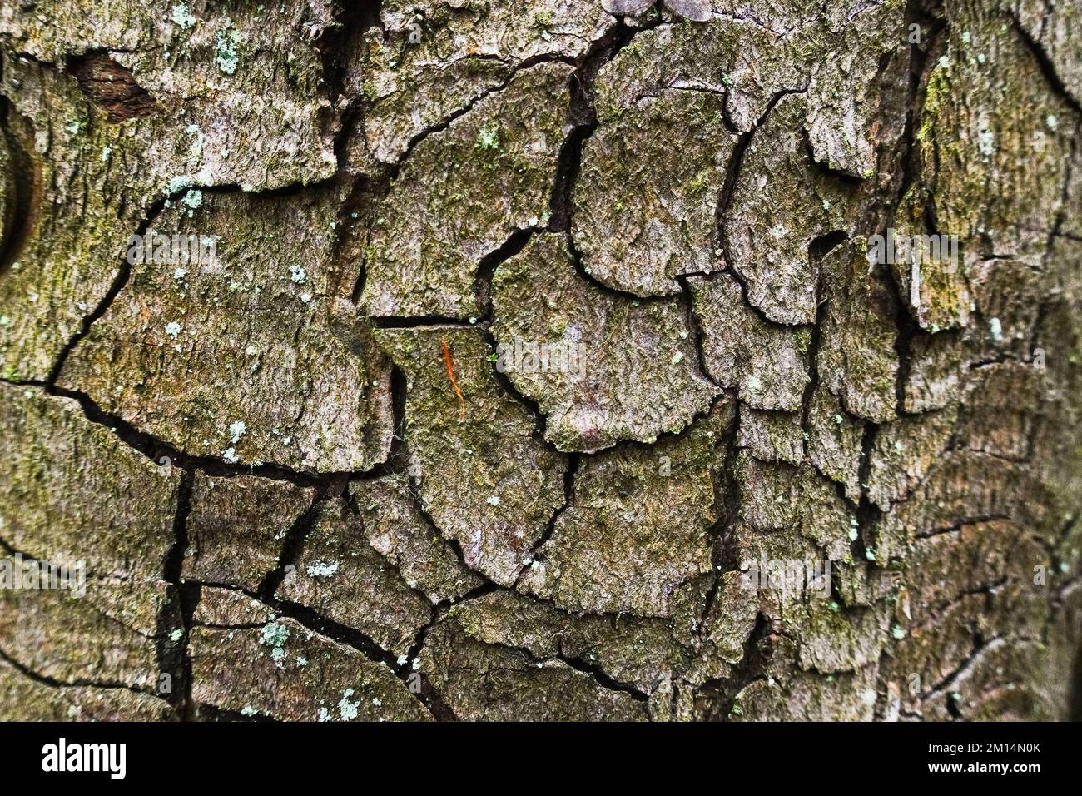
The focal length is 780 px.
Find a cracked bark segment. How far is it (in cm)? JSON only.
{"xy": [245, 345], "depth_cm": 20.3}
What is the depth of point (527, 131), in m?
0.197
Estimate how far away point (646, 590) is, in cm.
20.9
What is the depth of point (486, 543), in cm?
20.6
